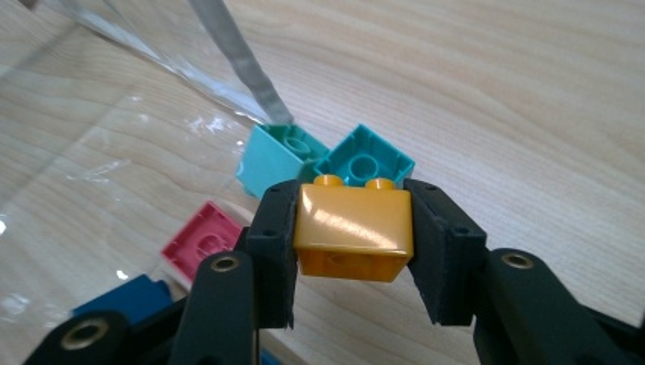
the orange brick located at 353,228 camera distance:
8.7 cm
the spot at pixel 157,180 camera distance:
17.6 cm
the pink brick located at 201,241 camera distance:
14.7 cm
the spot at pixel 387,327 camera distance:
13.5 cm
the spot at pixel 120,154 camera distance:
18.6 cm
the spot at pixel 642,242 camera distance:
13.8 cm
